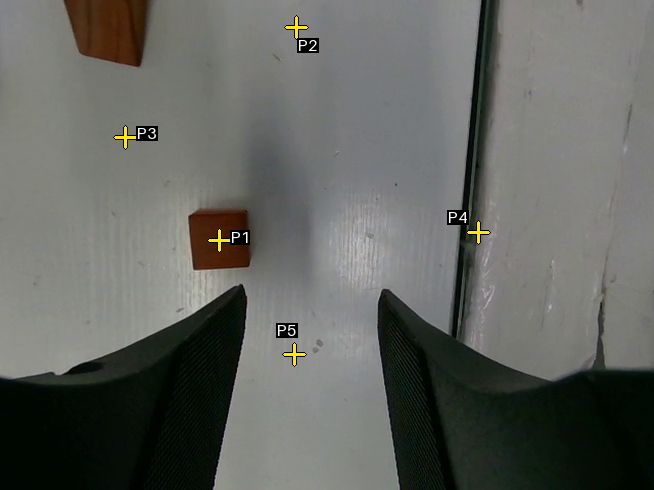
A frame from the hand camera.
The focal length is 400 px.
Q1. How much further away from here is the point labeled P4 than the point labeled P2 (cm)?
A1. 3.3 centimeters

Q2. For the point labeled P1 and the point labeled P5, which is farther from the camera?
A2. the point labeled P5

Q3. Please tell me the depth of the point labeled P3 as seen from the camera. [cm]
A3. 20.7 centimeters

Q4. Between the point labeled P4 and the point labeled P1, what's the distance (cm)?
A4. 15.1 centimeters

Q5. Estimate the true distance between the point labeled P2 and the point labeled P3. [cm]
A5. 10.6 centimeters

